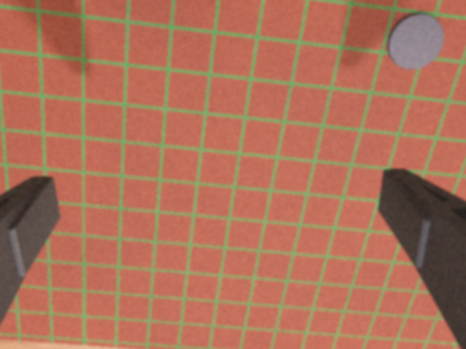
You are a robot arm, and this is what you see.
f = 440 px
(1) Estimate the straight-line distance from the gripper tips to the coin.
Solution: Roughly 10.0 centimetres
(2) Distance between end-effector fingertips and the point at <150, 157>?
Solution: Roughly 6.8 centimetres
